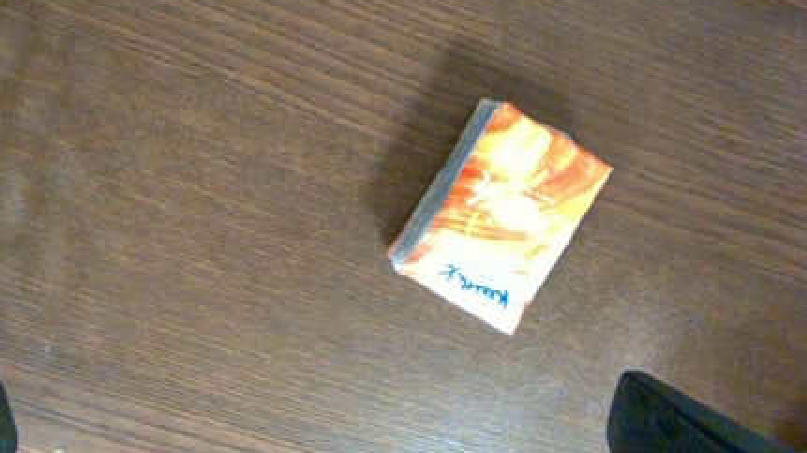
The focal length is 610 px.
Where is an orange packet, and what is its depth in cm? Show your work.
Location: (484, 240)
Edge pixels: (447, 298), (551, 128)
Span in the image = sqrt((551 - 447)^2 + (298 - 128)^2) = 199 px
Physical span ≈ 7.2 cm
Distance from the camera = focal length * physical span / span in the image = 610 * 7.2 / 199 = 22.1 cm
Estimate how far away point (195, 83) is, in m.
0.25
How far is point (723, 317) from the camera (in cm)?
25.6
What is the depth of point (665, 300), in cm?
25.6
